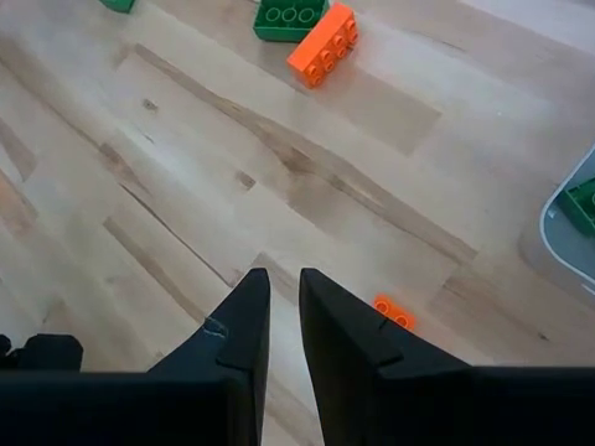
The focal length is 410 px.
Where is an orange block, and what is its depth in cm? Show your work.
Position in the image: (334, 36)
Opposite edges: (311, 32), (341, 58)
Span in the image = sqrt((341 - 311)^2 + (58 - 32)^2) = 40 px
Actual span ≈ 3.5 cm
Distance = focal length * actual span / span in the image = 410 * 3.5 / 40 = 35.9 cm
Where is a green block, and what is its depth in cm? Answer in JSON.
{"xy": [286, 17], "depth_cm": 36.2}
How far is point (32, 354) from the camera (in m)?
0.320
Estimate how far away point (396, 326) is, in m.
0.073
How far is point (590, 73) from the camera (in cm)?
28.5
